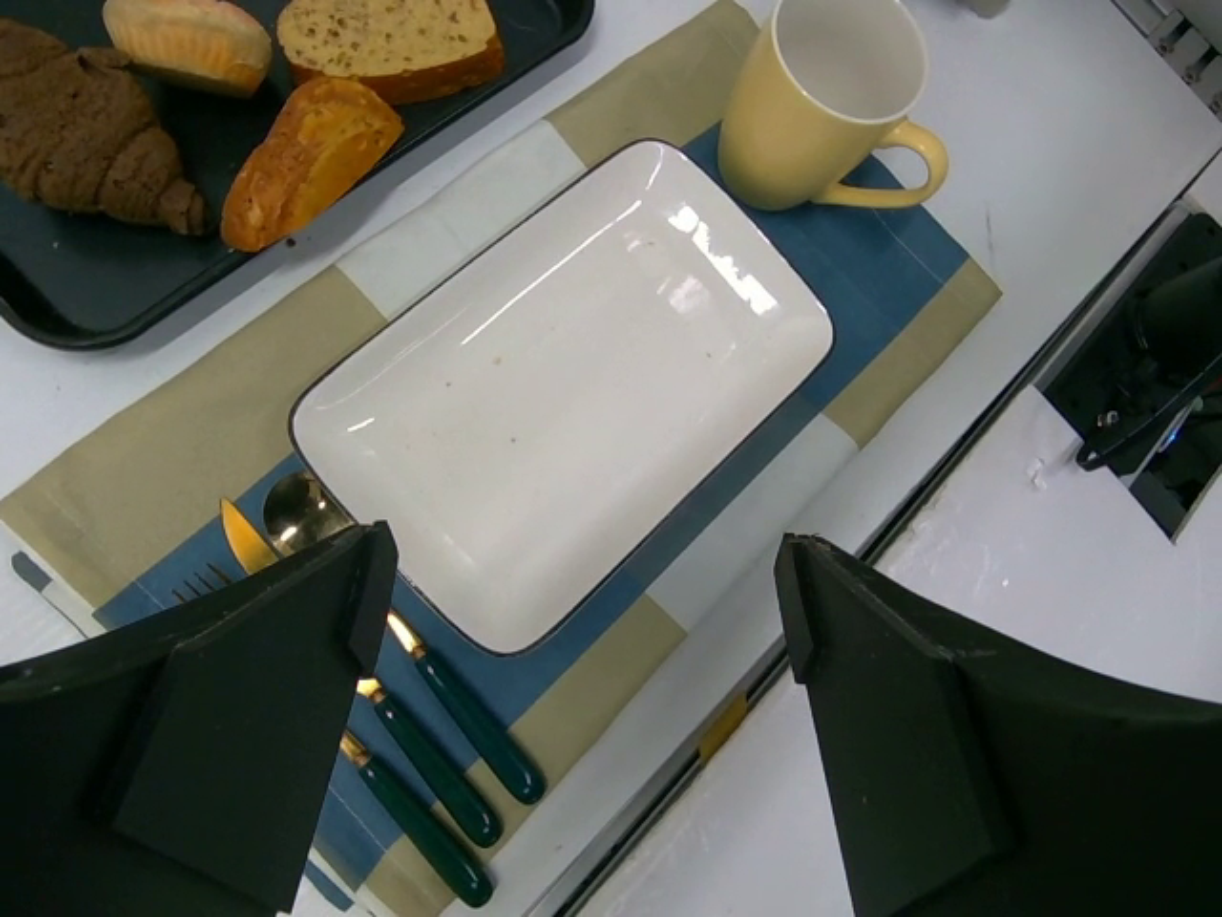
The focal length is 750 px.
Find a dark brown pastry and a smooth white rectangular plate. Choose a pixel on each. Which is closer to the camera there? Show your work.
Dark brown pastry: at (86, 148), depth ≈ 31.7 cm
Smooth white rectangular plate: at (545, 405), depth ≈ 37.2 cm
Compare the depths: 31.7 < 37.2
Closer to the camera: dark brown pastry
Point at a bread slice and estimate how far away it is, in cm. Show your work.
Location: (413, 48)
Edge pixels: (285, 52), (503, 52)
Size in the image = 503 - 285 = 218 px
Actual size ≈ 11.0 cm
Depth = focal length * actual size / size in the image = 750 * 11.0 / 218 = 37.8 cm
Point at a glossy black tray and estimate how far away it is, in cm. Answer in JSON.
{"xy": [86, 281], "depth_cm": 34.4}
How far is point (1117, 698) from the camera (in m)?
0.071
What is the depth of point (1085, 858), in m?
0.061
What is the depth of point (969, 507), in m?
0.419
